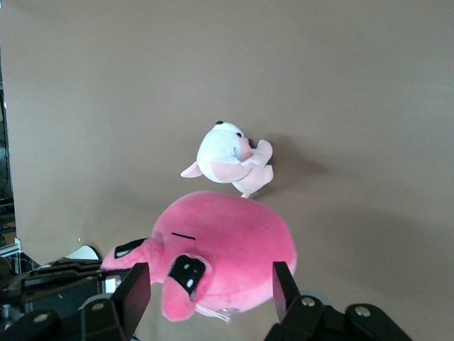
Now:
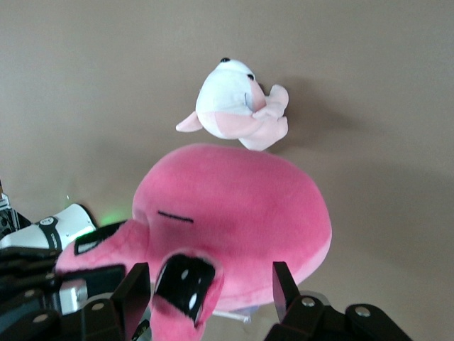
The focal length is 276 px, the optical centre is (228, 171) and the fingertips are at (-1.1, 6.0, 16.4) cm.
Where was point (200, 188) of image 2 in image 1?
[202, 218]
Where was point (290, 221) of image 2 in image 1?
[261, 244]
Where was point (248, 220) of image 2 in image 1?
[232, 241]
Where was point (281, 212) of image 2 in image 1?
[256, 238]
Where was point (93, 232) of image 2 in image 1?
[126, 244]
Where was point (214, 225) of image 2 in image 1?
[209, 242]
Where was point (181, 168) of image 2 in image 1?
[191, 205]
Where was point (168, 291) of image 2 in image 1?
[175, 274]
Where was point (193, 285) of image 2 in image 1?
[191, 273]
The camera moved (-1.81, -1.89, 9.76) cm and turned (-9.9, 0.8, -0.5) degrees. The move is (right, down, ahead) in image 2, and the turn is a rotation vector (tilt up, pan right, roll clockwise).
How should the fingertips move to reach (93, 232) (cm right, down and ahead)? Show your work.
Match in image 1: (126, 244)
Lens distortion: small
Corrected for the turn = (126, 244) rotated by (9.9, -0.8, 0.5) degrees = (124, 194)
Shift in y = 194 - 232 = -38 px
Pixels from centre = 194 - 171 = 23 px
Depth = (focal length * move down - pixels from centre * move ahead) / shift = (276 * (-1.89) - 23 * 9.76) / (-38) = (-521.64 - 224.48) / (-38) = -746.12 / (-38) = 19.6 cm
Right of the camera = (x - centre x) * depth / focal length = (93 - 228) * 19.6 / 276 = -9.6 cm
Down from the camera = (y - centre y) * depth / focal length = (232 - 171) * 19.6 / 276 = 4.3 cm
From the fingertips = (right, down, depth) - fingertips = (-9.6, 4.3, 19.6) - (-1.1, 6.0, 16.4) = (-8.5, -1.7, 3.2) cm
Between the fingers? no
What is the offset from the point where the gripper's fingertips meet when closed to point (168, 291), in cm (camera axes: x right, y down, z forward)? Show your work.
Match in image 1: (175, 274)
Lens distortion: small
Corrected for the turn = (175, 274) rotated by (9.9, -0.8, 0.5) degrees = (173, 222)
Shift in y = 222 - 291 = -69 px
Pixels from centre = 222 - 171 = 51 px
Depth = (focal length * move down - pixels from centre * move ahead) / shift = (276 * (-1.89) - 51 * 9.76) / (-69) = (-521.64 - 497.76) / (-69) = -1019.4 / (-69) = 14.8 cm
Right of the camera = (x - centre x) * depth / focal length = (168 - 228) * 14.8 / 276 = -3.2 cm
Down from the camera = (y - centre y) * depth / focal length = (291 - 171) * 14.8 / 276 = 6.4 cm
From the fingertips = (right, down, depth) - fingertips = (-3.2, 6.4, 14.8) - (-1.1, 6.0, 16.4) = (-2.1, 0.4, -1.6) cm
Between the fingers? maybe
